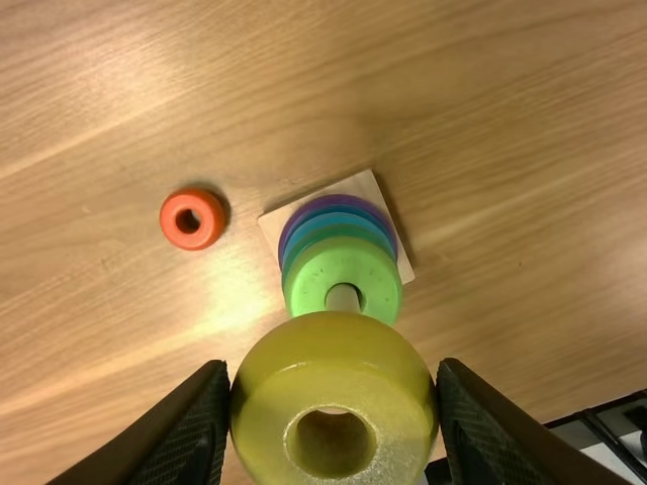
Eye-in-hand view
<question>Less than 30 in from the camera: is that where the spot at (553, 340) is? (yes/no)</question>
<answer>Yes</answer>
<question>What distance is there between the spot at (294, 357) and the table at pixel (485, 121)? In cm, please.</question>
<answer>Approximately 24.9 cm</answer>
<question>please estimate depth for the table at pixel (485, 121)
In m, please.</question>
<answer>Approximately 0.273 m</answer>
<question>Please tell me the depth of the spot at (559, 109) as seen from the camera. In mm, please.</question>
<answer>Approximately 271 mm</answer>
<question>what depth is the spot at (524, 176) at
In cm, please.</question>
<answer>Approximately 28.1 cm</answer>
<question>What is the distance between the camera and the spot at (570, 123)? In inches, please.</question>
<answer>Approximately 10.8 in</answer>
